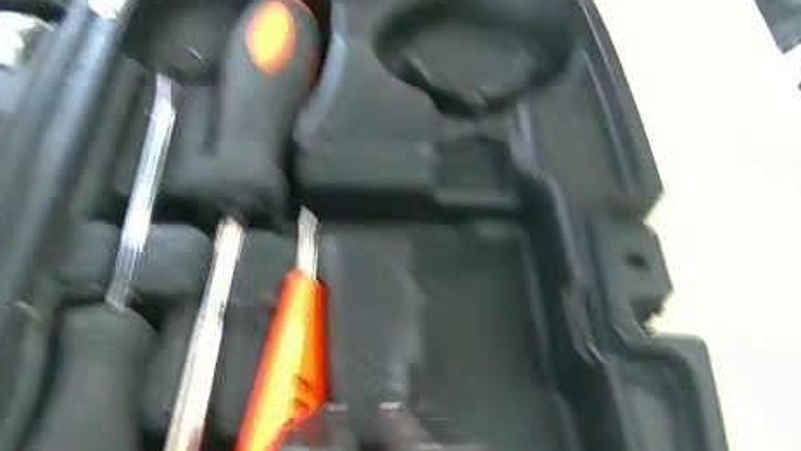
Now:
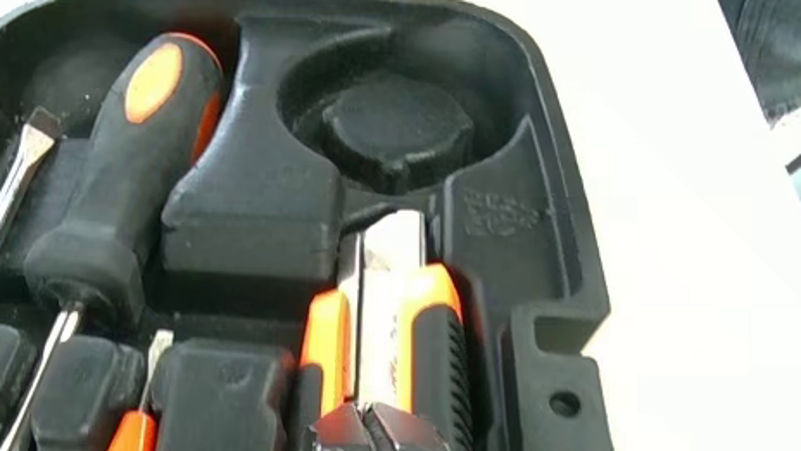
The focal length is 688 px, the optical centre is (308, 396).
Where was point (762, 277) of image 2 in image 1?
[774, 171]
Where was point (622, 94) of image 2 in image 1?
[649, 31]
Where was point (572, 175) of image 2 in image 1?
[622, 94]
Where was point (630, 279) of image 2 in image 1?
[668, 178]
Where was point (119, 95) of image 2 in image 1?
[241, 46]
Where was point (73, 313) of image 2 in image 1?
[238, 215]
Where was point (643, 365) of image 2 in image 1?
[683, 242]
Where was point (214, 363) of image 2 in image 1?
[360, 246]
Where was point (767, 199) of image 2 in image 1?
[775, 111]
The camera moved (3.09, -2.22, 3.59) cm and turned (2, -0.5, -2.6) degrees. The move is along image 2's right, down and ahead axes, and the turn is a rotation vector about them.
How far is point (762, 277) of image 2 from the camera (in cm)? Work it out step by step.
In image 1: (774, 171)
Lens distortion: too large to triangulate
Estimated depth: about 14.2 cm
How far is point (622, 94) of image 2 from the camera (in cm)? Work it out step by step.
In image 1: (649, 31)
Lens distortion: too large to triangulate
Estimated depth: about 17.9 cm
